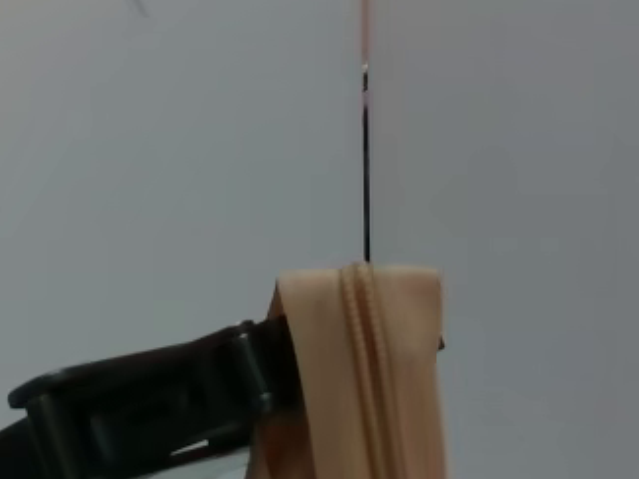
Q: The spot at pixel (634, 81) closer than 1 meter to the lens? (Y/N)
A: Y
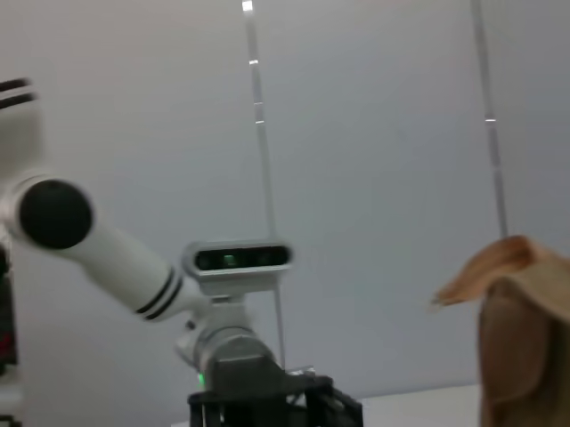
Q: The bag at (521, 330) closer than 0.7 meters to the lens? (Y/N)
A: Y
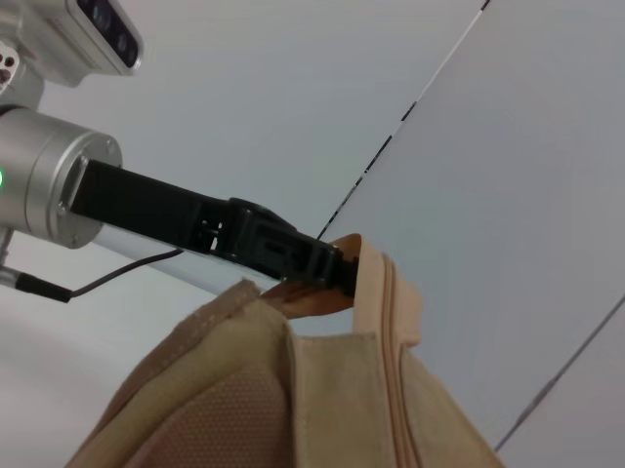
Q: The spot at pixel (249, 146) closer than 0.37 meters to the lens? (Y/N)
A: N
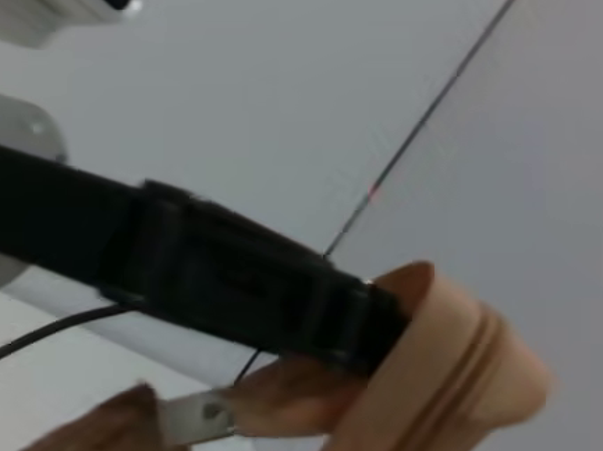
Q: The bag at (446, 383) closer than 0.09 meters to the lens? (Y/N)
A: N
